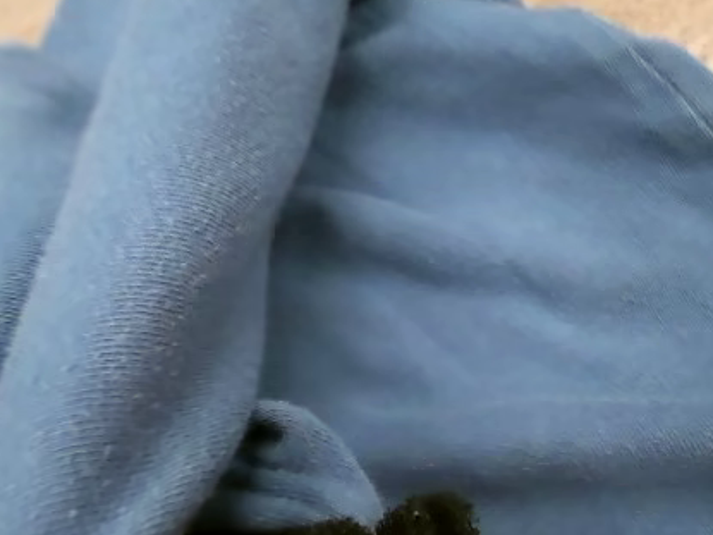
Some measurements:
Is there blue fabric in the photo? Yes, there is.
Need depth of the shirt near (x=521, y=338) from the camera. 0.131 m
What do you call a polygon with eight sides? An octagon.
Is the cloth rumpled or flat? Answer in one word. Rumpled
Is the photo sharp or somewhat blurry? Somewhat blurry.
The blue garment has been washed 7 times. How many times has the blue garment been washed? The blue garment has been washed 7 times.
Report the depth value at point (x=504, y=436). 0.120 m
